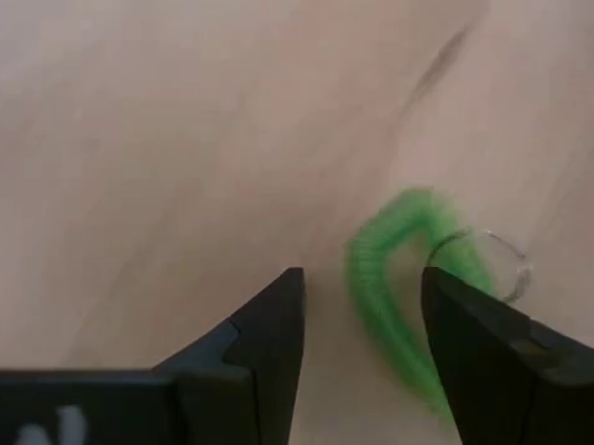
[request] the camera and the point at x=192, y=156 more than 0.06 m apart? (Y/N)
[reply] Y
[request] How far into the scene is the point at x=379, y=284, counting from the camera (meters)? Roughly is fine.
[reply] 0.11 m
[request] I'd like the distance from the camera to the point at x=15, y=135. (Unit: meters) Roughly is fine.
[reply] 0.11 m
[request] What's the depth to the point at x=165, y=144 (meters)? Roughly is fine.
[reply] 0.11 m
